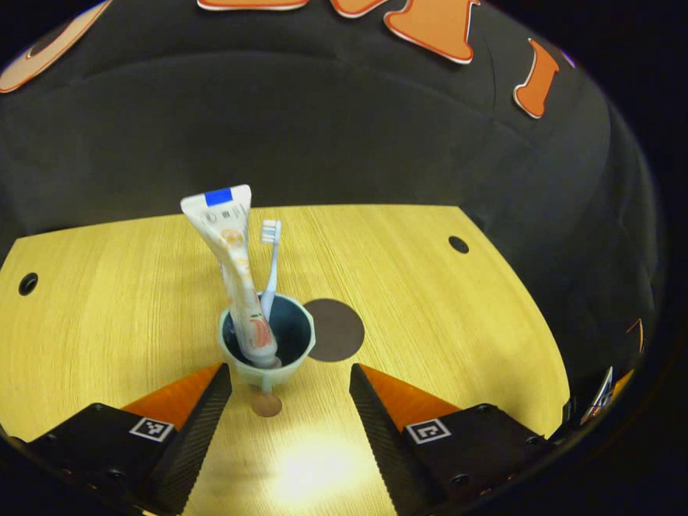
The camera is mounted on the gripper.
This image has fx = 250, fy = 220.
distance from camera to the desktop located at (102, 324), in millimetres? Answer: Roughly 184 millimeters.
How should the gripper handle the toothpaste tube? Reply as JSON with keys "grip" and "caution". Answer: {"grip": "light pinch across the flat upper part of the tube", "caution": "don't squeeze hard, it's soft and could burst or leak"}
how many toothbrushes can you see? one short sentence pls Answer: I can see one toothbrush.
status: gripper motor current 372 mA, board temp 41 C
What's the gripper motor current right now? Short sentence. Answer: The gripper motor current is 372 mA.
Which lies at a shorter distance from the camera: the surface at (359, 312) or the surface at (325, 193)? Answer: The surface at (359, 312) is closer.
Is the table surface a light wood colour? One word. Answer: Yes
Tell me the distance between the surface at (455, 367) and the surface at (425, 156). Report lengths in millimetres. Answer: Approximately 414 millimeters.
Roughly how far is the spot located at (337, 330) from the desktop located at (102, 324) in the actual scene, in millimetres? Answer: Just about 300 millimeters.
